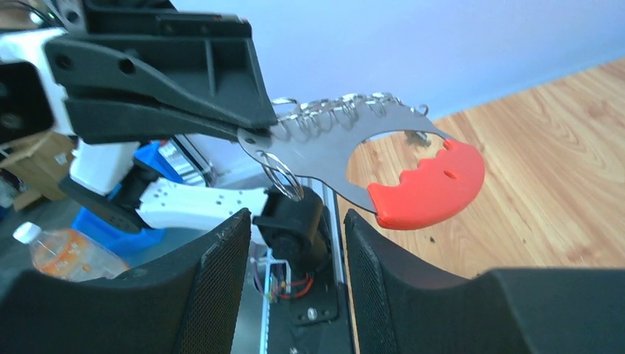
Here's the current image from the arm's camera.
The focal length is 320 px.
What's the straight distance from the spot at (601,26) over to the spot at (337,80)? The 3D distance between the spot at (601,26) and the spot at (337,80) comes to 0.472 m.
Could you estimate how far the spot at (72,87) is from the camera? Along the camera's viewing axis, the spot at (72,87) is 0.162 m out.
nearer the camera? the spot at (571,244) or the spot at (546,37) Of the spot at (571,244) and the spot at (546,37), the one in front from the camera's view is the spot at (571,244).
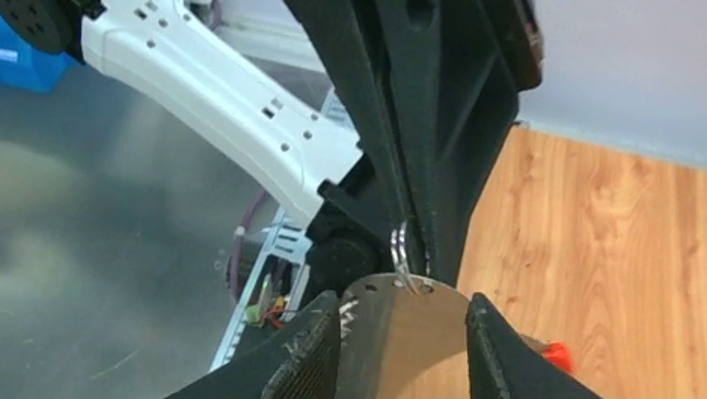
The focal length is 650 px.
What's the straight distance from the spot at (689,109) over to the spot at (493,286)? The 3D distance between the spot at (689,109) and the spot at (493,286) comes to 0.322 m.
Could you estimate how far the spot at (689,109) is from the camera? Along the camera's viewing axis, the spot at (689,109) is 0.675 m out.
nearer the camera? the spot at (493,286) or the spot at (440,238) Of the spot at (493,286) and the spot at (440,238), the one in front from the camera's view is the spot at (440,238).
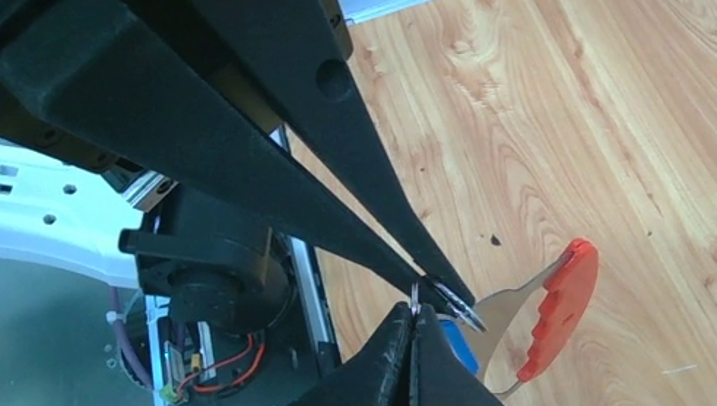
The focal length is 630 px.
What's the straight distance from the spot at (303,235) over to the spot at (47,82)? The 3D distance between the spot at (303,235) and the spot at (47,82) comes to 0.062 m.
Could you estimate how far the spot at (21,403) is from the camera? Along the camera's viewing axis, the spot at (21,403) is 0.477 m out.
nearer the camera? the spot at (365,292) or the spot at (416,319) Of the spot at (365,292) and the spot at (416,319), the one in front from the camera's view is the spot at (416,319).
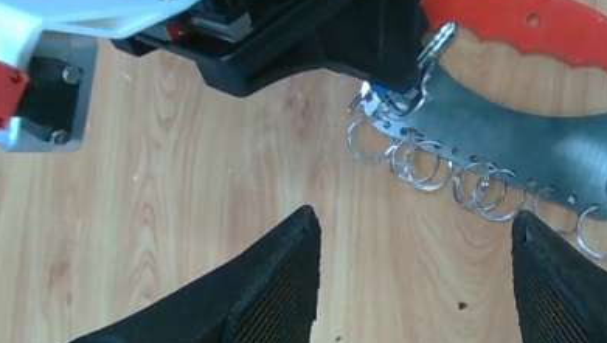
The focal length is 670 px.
What's the straight distance from the spot at (286,332) over to the spot at (502,129)? The 3D distance between the spot at (286,332) and the spot at (502,129) comes to 0.217 m.
Could you estimate how far the spot at (112,317) is from the camera? Along the camera's viewing axis, the spot at (112,317) is 0.461 m out.
nearer the camera? the spot at (176,182) or the spot at (502,129) Of the spot at (176,182) and the spot at (502,129), the one in front from the camera's view is the spot at (502,129).
